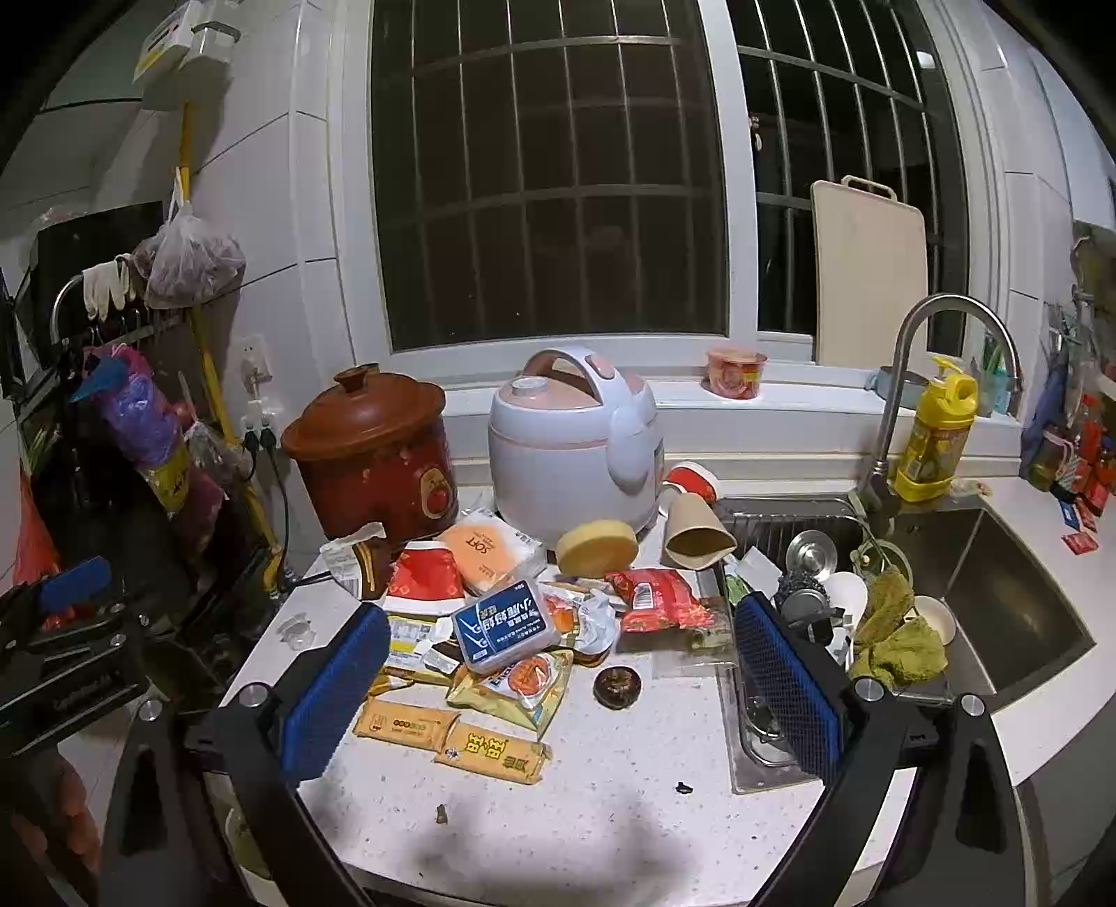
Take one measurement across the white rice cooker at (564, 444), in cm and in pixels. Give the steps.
Real span ≈ 18.9 cm
Opposite edges: (489, 460), (658, 426)
Apparent span = sqrt((658 - 489)^2 + (460 - 426)^2) = 172 px
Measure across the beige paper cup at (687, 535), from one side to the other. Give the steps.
Real span ≈ 7.1 cm
Opposite edges: (666, 553), (714, 515)
Apparent span = sqrt((714 - 666)^2 + (553 - 515)^2) = 61 px
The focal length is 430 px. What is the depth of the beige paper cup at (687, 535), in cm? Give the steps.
Distance from the camera = focal length * real span / apparent span = 430 * 7.1 / 61 = 50.0 cm
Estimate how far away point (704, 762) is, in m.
0.274
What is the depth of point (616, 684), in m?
0.327
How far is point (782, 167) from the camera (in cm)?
61.1
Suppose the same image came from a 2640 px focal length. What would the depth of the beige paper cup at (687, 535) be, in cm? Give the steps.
Distance from the camera = focal length * real span / apparent span = 2640 * 7.1 / 61 = 307.3 cm
